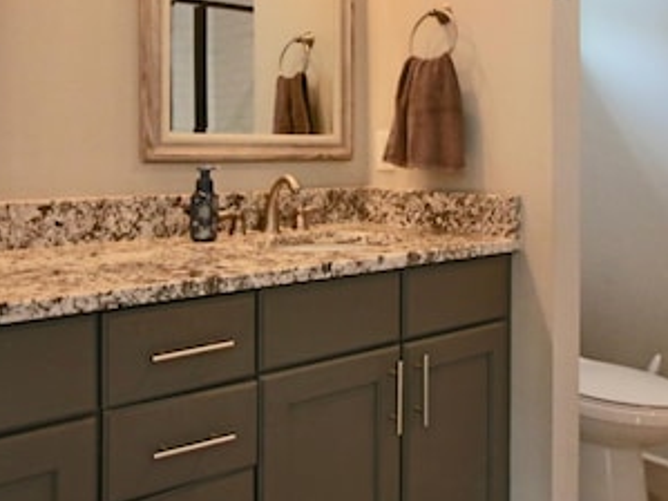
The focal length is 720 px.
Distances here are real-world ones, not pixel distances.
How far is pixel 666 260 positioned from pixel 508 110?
3.94 feet

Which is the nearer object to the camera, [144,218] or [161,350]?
[161,350]

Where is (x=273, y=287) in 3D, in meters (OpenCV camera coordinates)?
(-0.12, 0.07, 1.42)

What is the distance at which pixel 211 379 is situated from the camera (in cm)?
135

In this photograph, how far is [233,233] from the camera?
6.39 feet

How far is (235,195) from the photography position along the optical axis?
1.96m

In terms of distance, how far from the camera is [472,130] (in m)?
1.98

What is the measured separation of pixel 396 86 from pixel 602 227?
121 centimetres

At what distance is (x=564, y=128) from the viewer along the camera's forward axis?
1813 mm

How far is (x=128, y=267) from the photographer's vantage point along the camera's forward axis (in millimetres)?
1423

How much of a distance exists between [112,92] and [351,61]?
2.59 ft

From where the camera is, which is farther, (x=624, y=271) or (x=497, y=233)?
(x=624, y=271)

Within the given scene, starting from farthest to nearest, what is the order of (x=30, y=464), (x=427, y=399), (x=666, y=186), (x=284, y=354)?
1. (x=666, y=186)
2. (x=427, y=399)
3. (x=284, y=354)
4. (x=30, y=464)

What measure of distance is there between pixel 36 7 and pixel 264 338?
934 millimetres

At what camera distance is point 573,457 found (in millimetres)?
1961

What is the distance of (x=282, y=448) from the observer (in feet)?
4.83

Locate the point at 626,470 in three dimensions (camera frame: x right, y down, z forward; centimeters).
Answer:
(88, 65, 229)

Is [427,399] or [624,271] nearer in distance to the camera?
[427,399]

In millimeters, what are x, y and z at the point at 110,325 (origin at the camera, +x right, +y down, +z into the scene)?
(-371, 120, 1207)

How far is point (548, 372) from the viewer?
189 cm

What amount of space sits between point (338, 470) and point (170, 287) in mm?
586

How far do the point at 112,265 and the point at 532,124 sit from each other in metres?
1.08

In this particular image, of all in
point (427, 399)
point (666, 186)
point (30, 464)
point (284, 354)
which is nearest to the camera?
point (30, 464)
